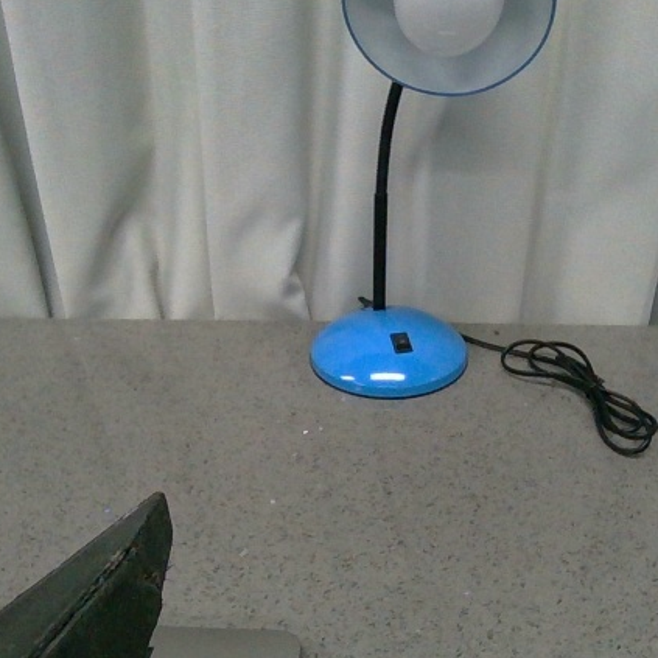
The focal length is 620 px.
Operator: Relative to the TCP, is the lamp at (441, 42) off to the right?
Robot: yes
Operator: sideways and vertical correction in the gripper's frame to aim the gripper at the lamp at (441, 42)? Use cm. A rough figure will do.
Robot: 3 to the right, then 6 up
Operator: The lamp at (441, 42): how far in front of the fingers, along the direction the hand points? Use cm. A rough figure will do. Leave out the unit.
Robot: 32
